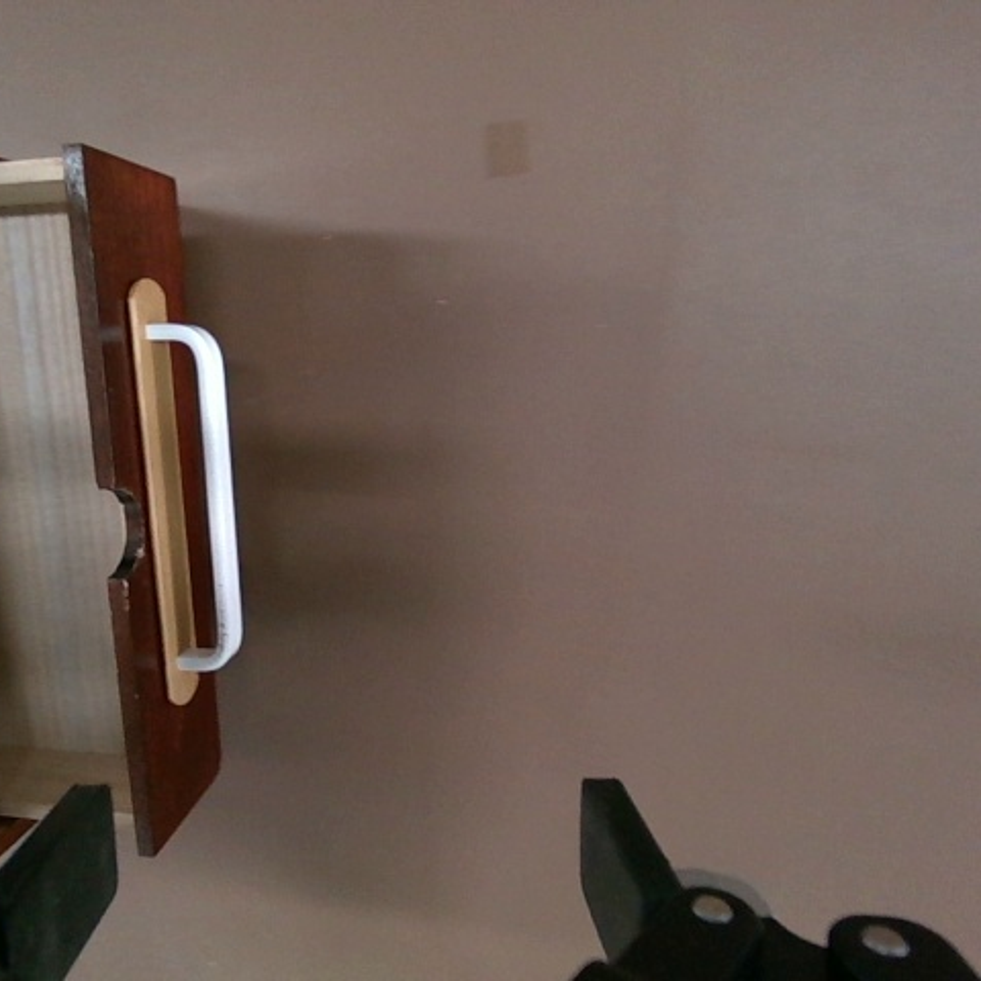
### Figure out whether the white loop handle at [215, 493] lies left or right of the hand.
left

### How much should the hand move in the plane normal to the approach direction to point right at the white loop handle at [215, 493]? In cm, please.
left by 7.1 centimetres / up by 2.2 centimetres

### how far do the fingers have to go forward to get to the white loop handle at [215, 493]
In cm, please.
20.5 centimetres

